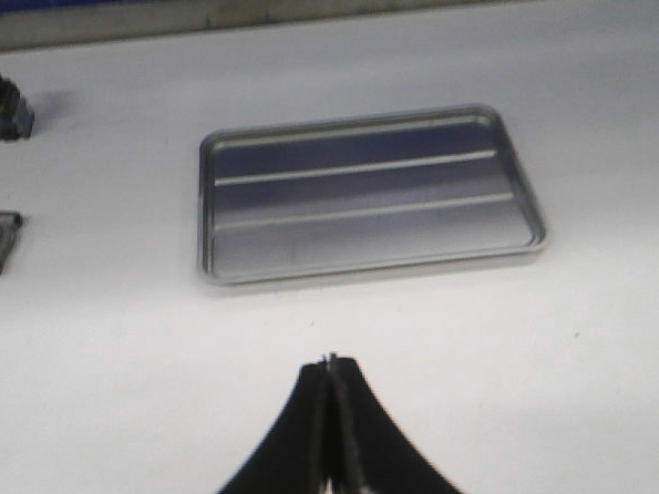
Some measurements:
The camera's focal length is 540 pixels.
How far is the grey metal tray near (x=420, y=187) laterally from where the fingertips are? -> 6.8cm right.
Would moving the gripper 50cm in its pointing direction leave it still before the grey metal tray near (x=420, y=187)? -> No.
